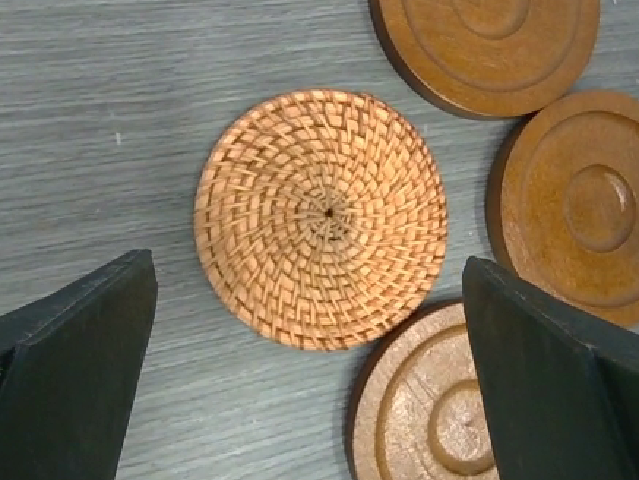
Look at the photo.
Please work out how wide the woven coaster is.
1: 10.6 centimetres
2: 21.3 centimetres
3: 42.8 centimetres
1

How far off is the woven coaster from whoever took this picture?
1: 73.0 centimetres
2: 41.1 centimetres
3: 23.2 centimetres
4: 13.1 centimetres
3

